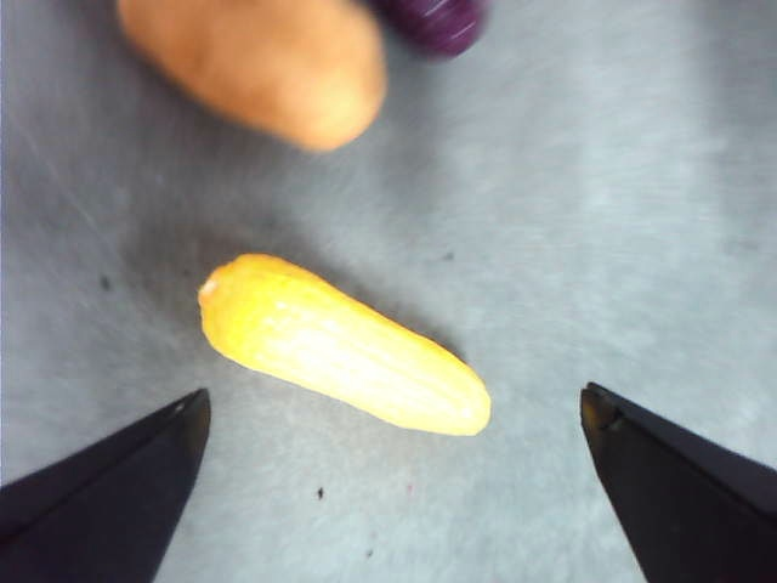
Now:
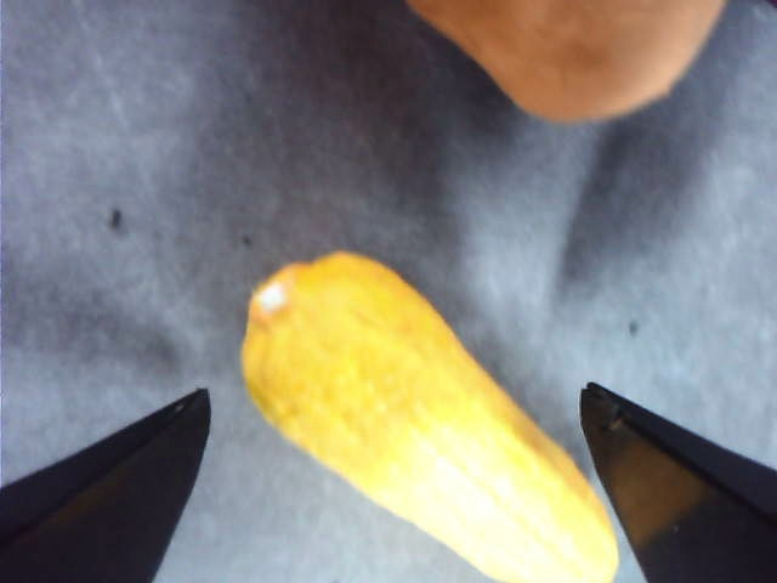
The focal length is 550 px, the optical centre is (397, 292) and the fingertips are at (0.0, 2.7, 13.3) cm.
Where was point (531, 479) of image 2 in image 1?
[398, 345]
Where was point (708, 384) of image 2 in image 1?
[515, 278]
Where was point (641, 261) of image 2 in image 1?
[436, 215]
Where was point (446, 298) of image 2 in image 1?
[322, 270]
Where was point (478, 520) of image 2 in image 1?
[374, 377]
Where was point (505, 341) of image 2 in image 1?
[371, 288]
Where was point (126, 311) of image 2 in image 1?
[125, 336]
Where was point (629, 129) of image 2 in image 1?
[394, 140]
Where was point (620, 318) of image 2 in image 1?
[439, 253]
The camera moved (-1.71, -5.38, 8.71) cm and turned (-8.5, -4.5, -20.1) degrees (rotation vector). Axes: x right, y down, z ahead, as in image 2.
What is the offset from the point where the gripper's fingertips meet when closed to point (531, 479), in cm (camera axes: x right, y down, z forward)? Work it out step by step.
In image 1: (398, 345)
Lens distortion: small
With the camera's turn undone = (398, 345) rotated by (8.5, 4.5, 20.1) degrees = (436, 270)
Parallax in y = 270 - 479 = -209 px
Pixels from centre = 270 - 292 = -22 px
Depth = (focal length * move down - pixels from centre * move ahead) / parallax = (550 * (-5.38) - (-22) * 8.71) / (-209) = (-2959 - (-191.62)) / (-209) = -2767.38 / (-209) = 13.2 cm
Right of the camera = (x - centre x) * depth / focal length = (531 - 397) * 13.2 / 550 = 3.2 cm
Down from the camera = (y - centre y) * depth / focal length = (479 - 292) * 13.2 / 550 = 4.5 cm
From the fingertips = (right, down, depth) - fingertips = (3.2, 4.5, 13.2) - (0.0, 2.7, 13.3) = (3.2, 1.8, -0.1) cm
If I closed now, would that point be between the fingertips? maybe
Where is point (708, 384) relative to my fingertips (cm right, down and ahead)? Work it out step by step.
In image 1: (515, 278)
Lens distortion: small
With the camera's turn undone = (515, 278) rotated by (8.5, 4.5, 20.1) degrees = (574, 247)
Parallax in y = 247 - 384 = -137 px
Pixels from centre = 247 - 292 = -45 px
Depth = (focal length * move down - pixels from centre * move ahead) / parallax = (550 * (-5.38) - (-45) * 8.71) / (-137) = (-2959 - (-391.95)) / (-137) = -2567.05 / (-137) = 18.7 cm
Right of the camera = (x - centre x) * depth / focal length = (708 - 397) * 18.7 / 550 = 10.6 cm
Down from the camera = (y - centre y) * depth / focal length = (384 - 292) * 18.7 / 550 = 3.1 cm
From the fingertips = (right, down, depth) - fingertips = (10.6, 3.1, 18.7) - (0.0, 2.7, 13.3) = (10.6, 0.4, 5.4) cm
If I closed now, would that point be between the fingertips? no
